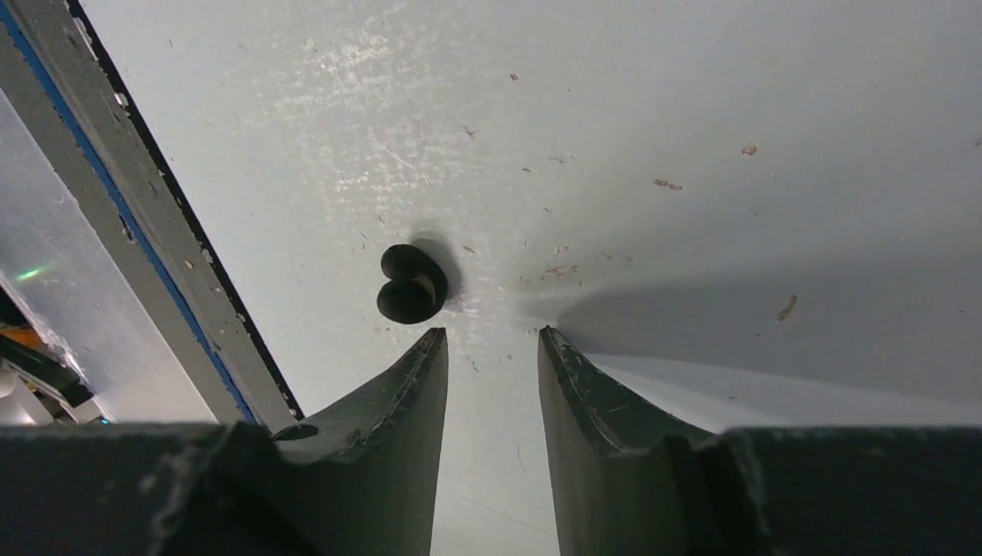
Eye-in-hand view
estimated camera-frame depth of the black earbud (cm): 15.8
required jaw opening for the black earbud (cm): 1.9
